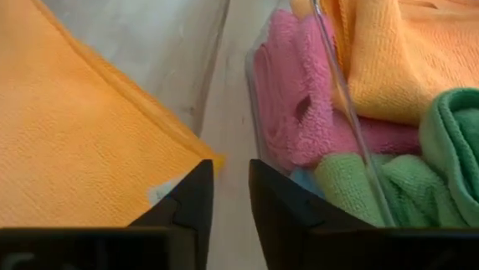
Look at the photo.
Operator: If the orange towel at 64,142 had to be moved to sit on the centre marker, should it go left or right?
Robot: right
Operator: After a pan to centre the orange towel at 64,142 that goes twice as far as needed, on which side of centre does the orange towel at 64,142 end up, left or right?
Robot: right
